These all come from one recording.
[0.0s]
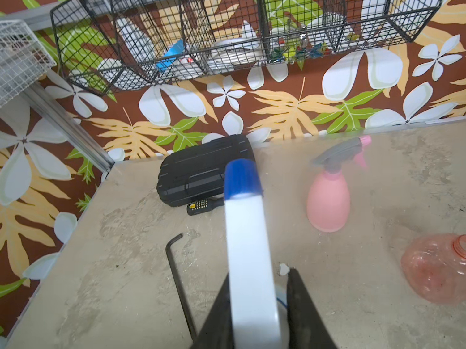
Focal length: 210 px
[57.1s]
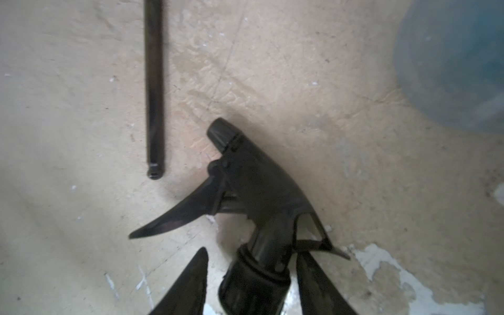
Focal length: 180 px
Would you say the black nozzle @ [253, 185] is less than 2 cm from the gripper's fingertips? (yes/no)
no
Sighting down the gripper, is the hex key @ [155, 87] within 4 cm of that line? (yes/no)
no
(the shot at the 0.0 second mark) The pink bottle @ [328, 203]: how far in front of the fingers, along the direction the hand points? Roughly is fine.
24 cm forward.
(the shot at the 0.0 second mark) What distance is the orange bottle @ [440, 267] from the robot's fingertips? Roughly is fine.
It measures 33 cm.
